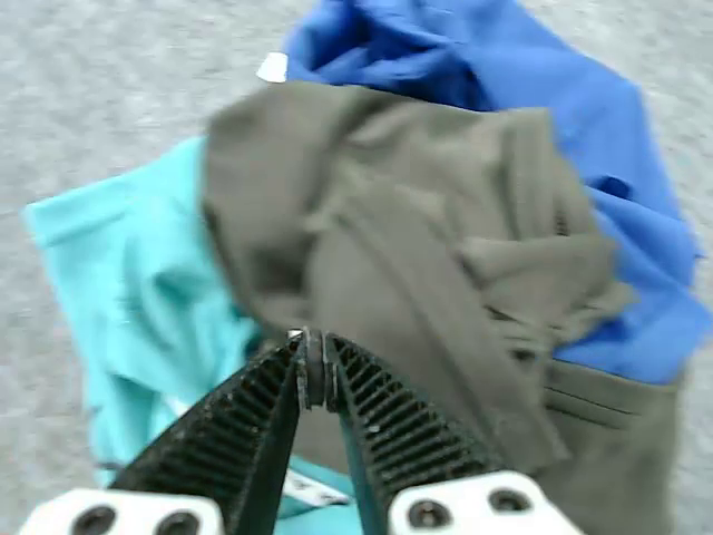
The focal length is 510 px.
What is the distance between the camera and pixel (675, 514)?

22.0 centimeters

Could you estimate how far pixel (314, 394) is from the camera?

12.1 centimeters

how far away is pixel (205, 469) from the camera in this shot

8.5 centimeters

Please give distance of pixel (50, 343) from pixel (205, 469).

19.0 centimeters

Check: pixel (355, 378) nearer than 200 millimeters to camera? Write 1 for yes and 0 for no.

1

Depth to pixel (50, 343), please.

23.8 centimeters

